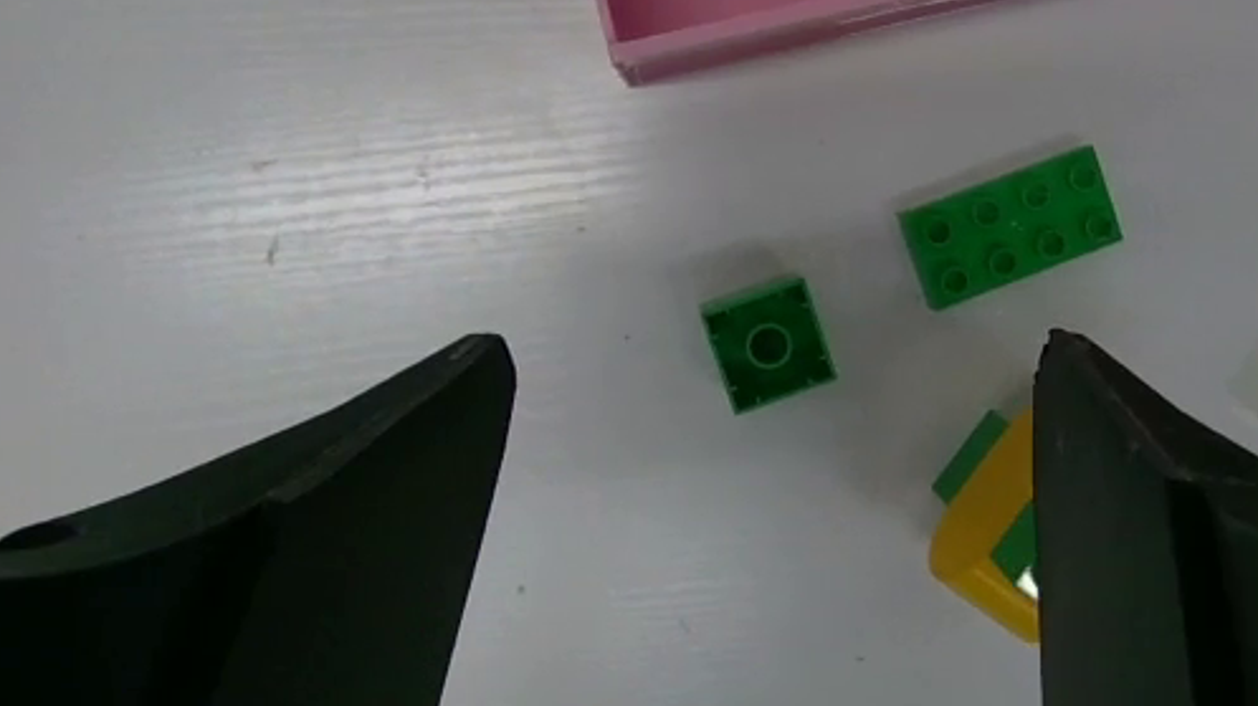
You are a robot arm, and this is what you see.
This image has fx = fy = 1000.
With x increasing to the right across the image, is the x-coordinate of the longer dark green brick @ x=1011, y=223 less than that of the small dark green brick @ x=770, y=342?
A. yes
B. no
B
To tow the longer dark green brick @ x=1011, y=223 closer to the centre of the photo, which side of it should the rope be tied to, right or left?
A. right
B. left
B
